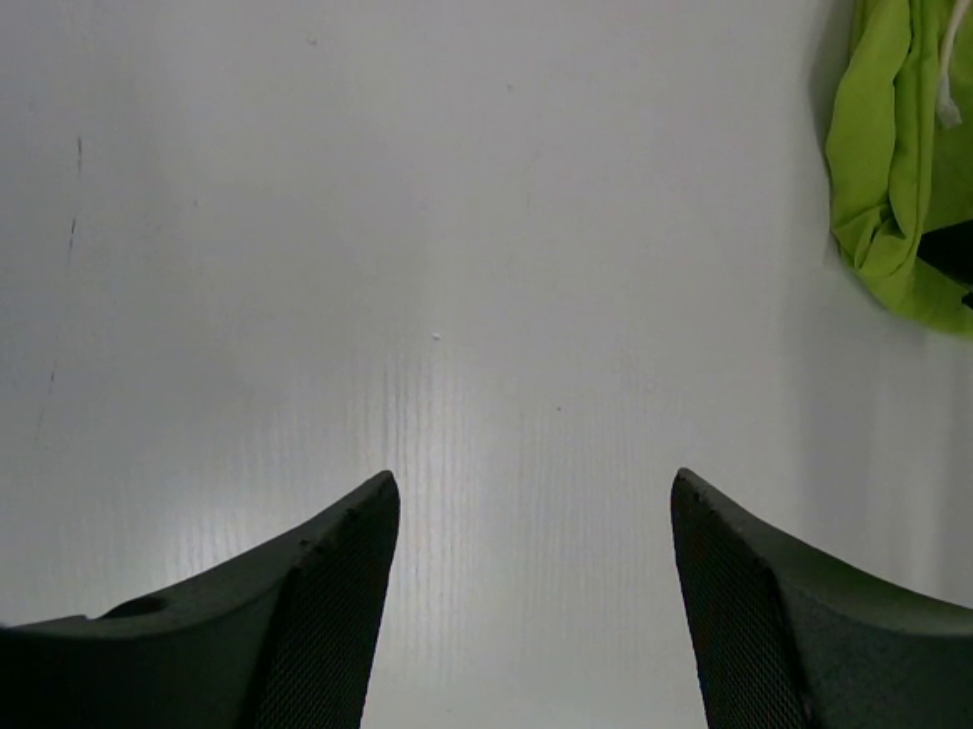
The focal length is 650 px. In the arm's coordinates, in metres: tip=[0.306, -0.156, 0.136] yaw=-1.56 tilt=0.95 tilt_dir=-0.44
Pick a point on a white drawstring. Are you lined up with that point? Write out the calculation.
White drawstring: at (947, 109)
Where the gripper would land if it went straight down: (368, 433)
Gap right in the picture ~ 0.375 m
Gap up in the picture ~ 0.188 m
Picture right, in the arm's axes = (cos(yaw), sin(yaw)) = (cos(-1.56), sin(-1.56)) = (0.011, -1.000)
Picture up, in the arm's axes = (-sin(yaw), cos(yaw)) = (1.000, 0.011)
Move = gap right * picture right + gap up * picture up = 0.375 * (0.011, -1.000) + 0.188 * (1.000, 0.011) = (0.192, -0.373) m
New position = tip + move = (0.306, -0.156) + (0.192, -0.373) = (0.498, -0.529) m
Length of the move = sqrt(0.192**2 + (-0.373)**2) = 0.420 m
Lined up (within 0.02 m)? 0.420 >= 0.02, so no
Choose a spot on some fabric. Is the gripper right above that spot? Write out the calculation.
Fabric: at (910, 175)
Where the gripper would land if it went straight down: (368, 433)
Gap right in the picture ~ 0.325 m
Gap up in the picture ~ 0.138 m
Picture right, in the arm's axes = (cos(yaw), sin(yaw)) = (cos(-1.56), sin(-1.56)) = (0.011, -1.000)
Picture up, in the arm's axes = (-sin(yaw), cos(yaw)) = (1.000, 0.011)
Move = gap right * picture right + gap up * picture up = 0.325 * (0.011, -1.000) + 0.138 * (1.000, 0.011) = (0.142, -0.323) m
New position = tip + move = (0.306, -0.156) + (0.142, -0.323) = (0.448, -0.479) m
Length of the move = sqrt(0.142**2 + (-0.323)**2) = 0.353 m
Lined up (within 0.02 m)? 0.353 >= 0.02, so no
